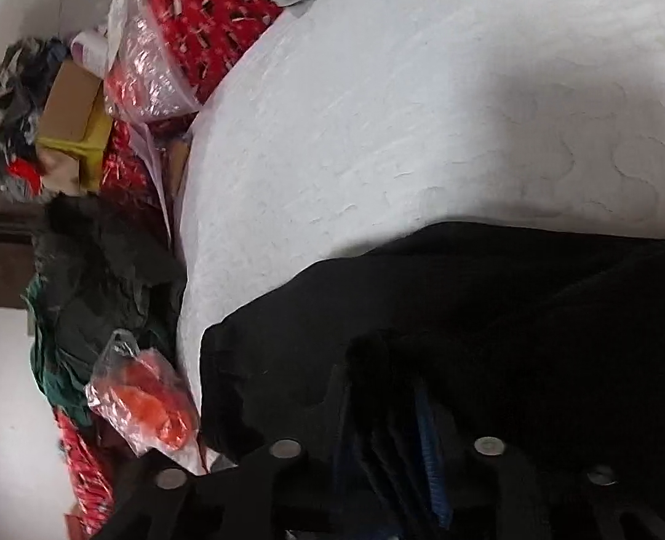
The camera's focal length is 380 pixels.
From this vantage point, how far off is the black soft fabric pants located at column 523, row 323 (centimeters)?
11 cm
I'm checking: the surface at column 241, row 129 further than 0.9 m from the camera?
no
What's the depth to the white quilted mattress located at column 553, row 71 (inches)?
5 in
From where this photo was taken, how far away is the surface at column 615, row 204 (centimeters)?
11 cm
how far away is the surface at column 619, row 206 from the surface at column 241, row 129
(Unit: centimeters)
42 cm
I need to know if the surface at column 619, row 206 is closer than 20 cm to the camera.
yes
